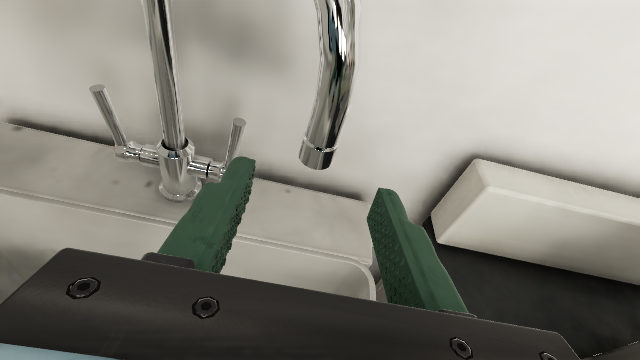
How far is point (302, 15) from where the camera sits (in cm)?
32.1

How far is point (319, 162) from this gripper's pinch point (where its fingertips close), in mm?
59

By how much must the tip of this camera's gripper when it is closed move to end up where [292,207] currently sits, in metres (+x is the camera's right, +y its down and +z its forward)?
(-0.037, 0.035, 0.295)

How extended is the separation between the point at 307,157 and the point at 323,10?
90 millimetres

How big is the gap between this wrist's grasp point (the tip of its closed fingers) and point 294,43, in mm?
248

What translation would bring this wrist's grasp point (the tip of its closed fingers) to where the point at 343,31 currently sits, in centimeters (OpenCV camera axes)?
(1.5, -8.0, 0.2)

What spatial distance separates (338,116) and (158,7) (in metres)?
0.190

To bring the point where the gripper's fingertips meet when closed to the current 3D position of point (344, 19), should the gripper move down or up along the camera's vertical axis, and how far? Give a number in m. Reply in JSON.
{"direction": "up", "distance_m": 0.085}

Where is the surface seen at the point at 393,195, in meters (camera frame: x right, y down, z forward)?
(0.035, 0.007, 0.145)

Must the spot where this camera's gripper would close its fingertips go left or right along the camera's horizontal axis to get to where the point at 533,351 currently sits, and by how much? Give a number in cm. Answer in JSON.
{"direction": "right", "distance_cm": 4.9}

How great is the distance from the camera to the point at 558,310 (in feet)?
1.422

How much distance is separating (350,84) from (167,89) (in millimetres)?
218

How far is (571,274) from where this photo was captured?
48.7cm

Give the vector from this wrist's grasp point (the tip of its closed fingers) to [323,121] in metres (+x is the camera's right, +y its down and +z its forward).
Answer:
(0.005, -0.041, 0.034)

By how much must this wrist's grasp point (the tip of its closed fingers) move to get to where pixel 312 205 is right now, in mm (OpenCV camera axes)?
(-8, 33, 306)

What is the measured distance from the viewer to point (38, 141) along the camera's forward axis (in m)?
0.422

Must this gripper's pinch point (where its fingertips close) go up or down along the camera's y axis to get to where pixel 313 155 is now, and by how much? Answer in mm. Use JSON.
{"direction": "up", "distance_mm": 22}

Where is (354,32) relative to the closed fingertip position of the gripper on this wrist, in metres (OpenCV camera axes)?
(0.021, -0.081, 0.005)

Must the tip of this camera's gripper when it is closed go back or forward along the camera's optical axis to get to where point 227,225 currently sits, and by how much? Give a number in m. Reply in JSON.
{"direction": "back", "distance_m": 0.055}

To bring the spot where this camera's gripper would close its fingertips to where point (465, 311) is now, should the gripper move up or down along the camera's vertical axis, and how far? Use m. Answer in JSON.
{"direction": "down", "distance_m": 0.033}
